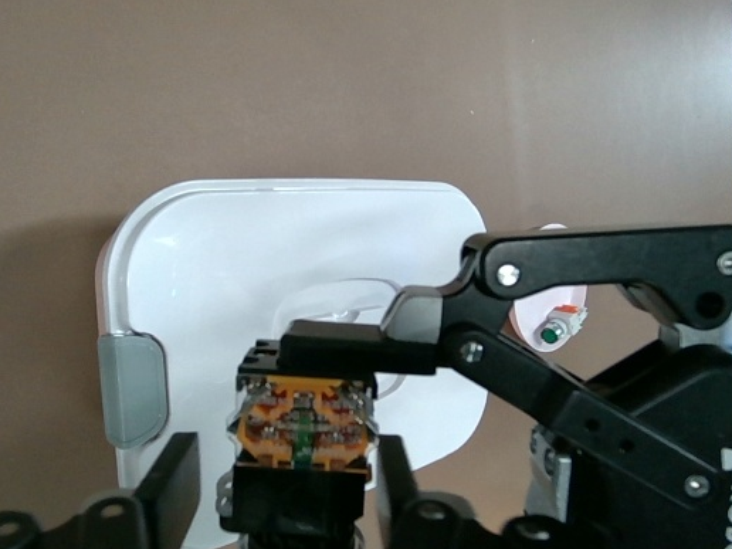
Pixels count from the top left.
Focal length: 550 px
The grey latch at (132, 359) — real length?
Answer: Estimated 6.3 cm.
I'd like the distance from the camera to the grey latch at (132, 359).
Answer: 31.0 cm.
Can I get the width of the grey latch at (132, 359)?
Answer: Looks like 3.4 cm.
